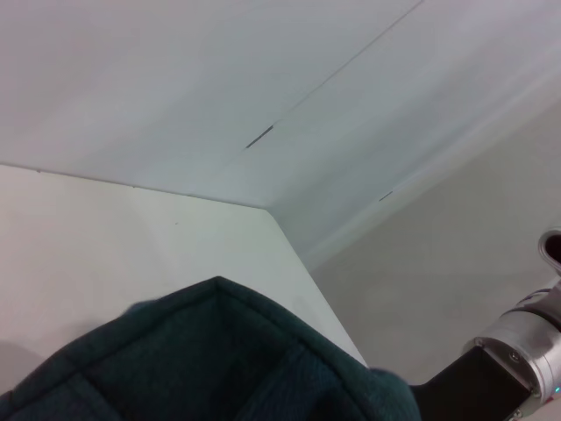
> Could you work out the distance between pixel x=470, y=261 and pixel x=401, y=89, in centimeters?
roughly 96.5cm
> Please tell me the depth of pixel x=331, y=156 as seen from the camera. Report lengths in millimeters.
872mm or so.
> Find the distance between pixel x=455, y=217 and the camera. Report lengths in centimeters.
161.1cm from the camera.
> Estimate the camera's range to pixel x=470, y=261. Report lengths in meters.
It's 1.601m away.
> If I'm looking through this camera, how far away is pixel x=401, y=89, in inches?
Around 30.9in.
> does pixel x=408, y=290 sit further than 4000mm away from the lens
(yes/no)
no
